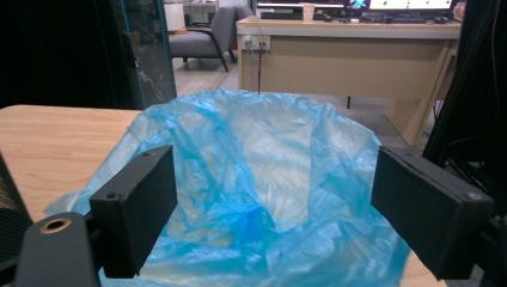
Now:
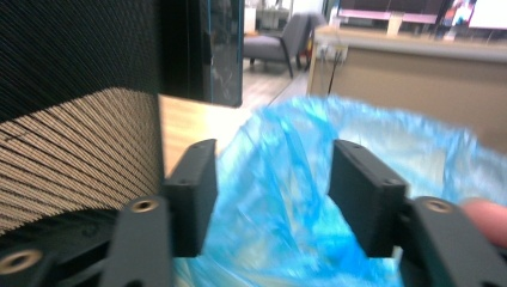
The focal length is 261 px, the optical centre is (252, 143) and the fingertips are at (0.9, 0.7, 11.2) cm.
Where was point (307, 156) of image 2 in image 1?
[198, 146]
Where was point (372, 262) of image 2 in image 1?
[263, 228]
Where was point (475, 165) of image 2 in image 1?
[336, 128]
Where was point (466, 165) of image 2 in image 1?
[329, 129]
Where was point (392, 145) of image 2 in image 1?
[277, 123]
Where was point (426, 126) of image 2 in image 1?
[300, 102]
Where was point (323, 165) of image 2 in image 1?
[217, 152]
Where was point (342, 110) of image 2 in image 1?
[227, 99]
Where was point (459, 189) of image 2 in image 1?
[323, 151]
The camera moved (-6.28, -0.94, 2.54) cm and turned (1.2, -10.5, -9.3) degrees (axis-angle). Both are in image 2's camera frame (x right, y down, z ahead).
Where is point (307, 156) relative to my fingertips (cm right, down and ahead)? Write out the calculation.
Same point in image 1: (198, 146)
Lens distortion: small
Without the rotation = (198, 146) rotated by (-1.2, 10.5, 9.3) degrees = (246, 147)
Parallax in x = 246 - 307 = -61 px
Pixels from centre = 246 - 252 = -6 px
Depth = (focal length · move right - pixels from centre · move ahead) / parallax = (261 · (-6.28) - (-6) · 2.54) / (-61) = (-1639.08 - (-15.24)) / (-61) = -1623.84 / (-61) = 26.6 cm
Right of the camera = (x - centre x) · depth / focal length = (307 - 252) · 26.6 / 261 = 5.6 cm
Down from the camera = (y - centre y) · depth / focal length = (156 - 143) · 26.6 / 261 = 1.3 cm
From the fingertips = (right, down, depth) - fingertips = (5.6, 1.3, 26.6) - (0.9, 0.7, 11.2) = (4.7, 0.6, 15.4) cm
Would closing now pinch that exact spot? no
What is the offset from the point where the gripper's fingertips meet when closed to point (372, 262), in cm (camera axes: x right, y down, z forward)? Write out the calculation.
Same point in image 1: (263, 228)
Lens distortion: small
Without the rotation = (263, 228) rotated by (-1.2, 10.5, 9.3) degrees = (297, 240)
Parallax in x = 297 - 372 = -75 px
Pixels from centre = 297 - 252 = 45 px
Depth = (focal length · move right - pixels from centre · move ahead) / parallax = (261 · (-6.28) - 45 · 2.54) / (-75) = (-1639.08 - 114.3) / (-75) = -1753.38 / (-75) = 23.4 cm
Right of the camera ≈ 10.8 cm
Down from the camera ≈ 10.8 cm
From the fingertips = (right, down, depth) - fingertips = (10.8, 10.8, 23.4) - (0.9, 0.7, 11.2) = (9.9, 10.1, 12.2) cm
Would closing now pinch that exact spot? no
